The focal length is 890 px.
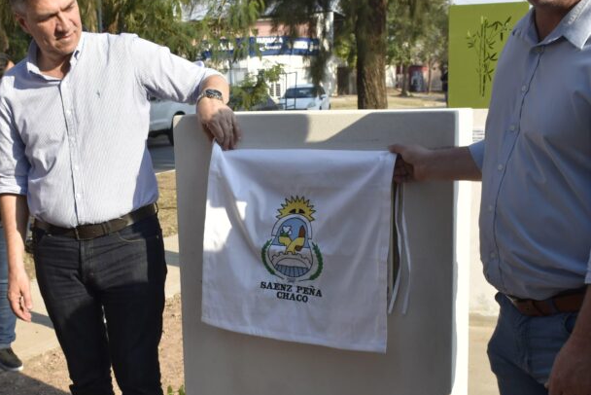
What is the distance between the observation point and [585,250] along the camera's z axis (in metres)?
2.14

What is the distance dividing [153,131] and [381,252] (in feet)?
76.9

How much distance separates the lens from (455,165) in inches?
101

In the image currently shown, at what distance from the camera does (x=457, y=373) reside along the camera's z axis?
2736 mm

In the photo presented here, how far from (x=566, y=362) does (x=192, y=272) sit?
1379mm

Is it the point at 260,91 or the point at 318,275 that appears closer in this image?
the point at 318,275

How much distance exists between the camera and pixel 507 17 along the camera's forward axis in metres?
6.62

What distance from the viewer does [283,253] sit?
9.43 feet

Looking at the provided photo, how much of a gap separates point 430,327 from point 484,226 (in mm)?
473

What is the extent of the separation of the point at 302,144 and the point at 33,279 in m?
5.11

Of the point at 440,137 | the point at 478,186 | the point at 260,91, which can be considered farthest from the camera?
the point at 260,91

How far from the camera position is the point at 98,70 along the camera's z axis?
3.11 meters

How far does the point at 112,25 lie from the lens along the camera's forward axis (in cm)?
1415

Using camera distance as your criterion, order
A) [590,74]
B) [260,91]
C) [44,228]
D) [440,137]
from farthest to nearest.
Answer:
[260,91]
[44,228]
[440,137]
[590,74]

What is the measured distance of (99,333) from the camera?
3211mm

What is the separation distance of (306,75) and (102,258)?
1629cm

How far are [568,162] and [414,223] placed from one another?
65 centimetres

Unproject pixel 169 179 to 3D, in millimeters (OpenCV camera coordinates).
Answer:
(-2167, -309, 15125)

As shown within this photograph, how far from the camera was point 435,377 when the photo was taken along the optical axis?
8.83 feet

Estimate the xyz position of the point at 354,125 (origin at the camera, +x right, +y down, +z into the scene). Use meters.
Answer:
(0.18, -0.23, 2.79)

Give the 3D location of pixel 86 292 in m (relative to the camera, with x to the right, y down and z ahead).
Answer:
(-0.75, 0.34, 3.13)

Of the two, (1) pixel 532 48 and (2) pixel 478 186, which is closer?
(1) pixel 532 48

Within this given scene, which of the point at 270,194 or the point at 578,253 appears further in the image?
the point at 270,194
